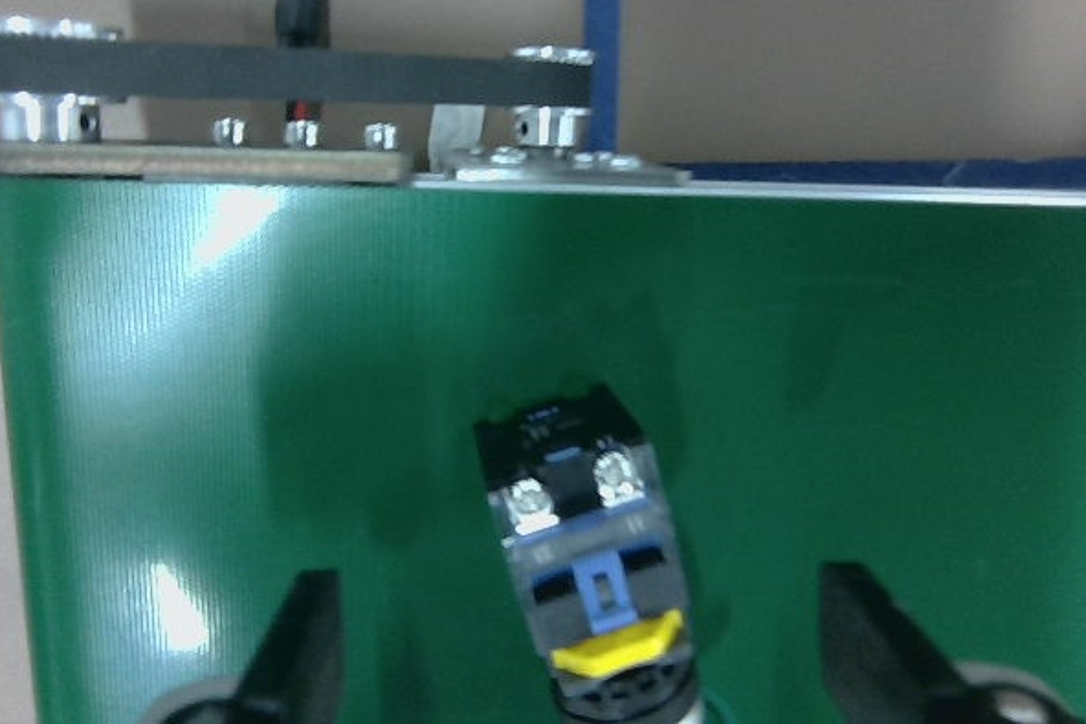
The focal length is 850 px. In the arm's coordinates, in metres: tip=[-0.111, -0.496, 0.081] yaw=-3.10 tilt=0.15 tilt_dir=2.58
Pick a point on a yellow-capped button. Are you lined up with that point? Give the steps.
Yellow-capped button: pixel (639, 642)
Spot straight below the gripper: (573, 592)
Error right in the image ≈ 0.011 m
Error up in the image ≈ -0.008 m
Image right, in the arm's axes = (cos(yaw), sin(yaw)) = (cos(-3.10), sin(-3.10)) = (-0.999, -0.042)
Image up, in the arm's axes = (-sin(yaw), cos(yaw)) = (0.042, -0.999)
Move = error right × image right + error up × image up = 0.011 × (-0.999, -0.042) + (-0.008) × (0.042, -0.999) = (-0.011, 0.008) m
New position = tip + move = (-0.111, -0.496) + (-0.011, 0.008) = (-0.122, -0.488) m
Distance to move = √((-0.011)² + 0.008²) = 0.014 m
Lined up (within 0.02 m)? 0.014 < 0.02, so yes
